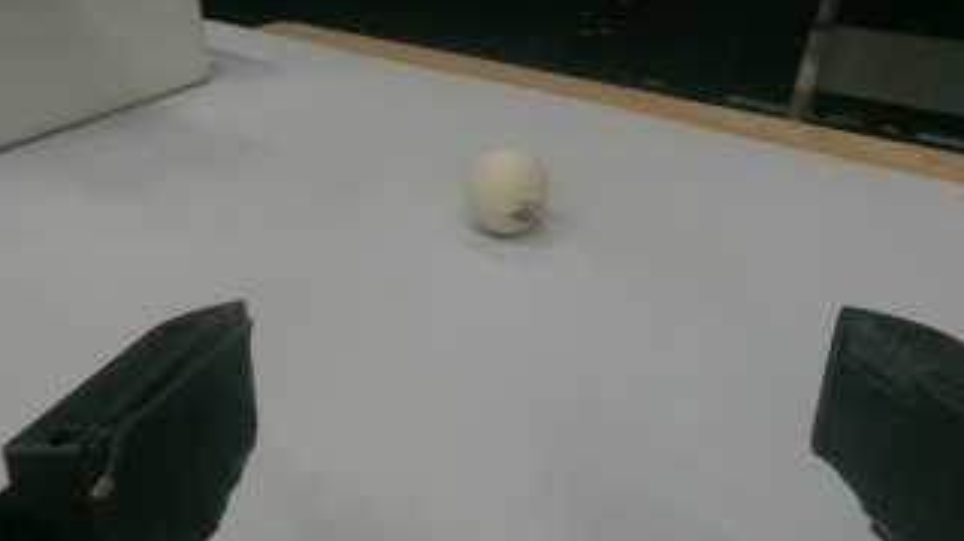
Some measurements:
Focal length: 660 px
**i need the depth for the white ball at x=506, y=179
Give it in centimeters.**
The white ball at x=506, y=179 sits about 29.2 centimeters away.

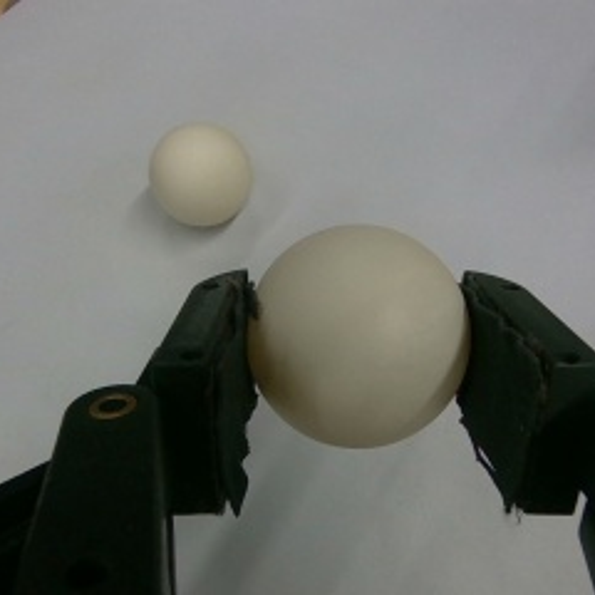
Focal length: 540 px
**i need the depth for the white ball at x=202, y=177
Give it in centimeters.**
The white ball at x=202, y=177 sits about 19.8 centimeters away.

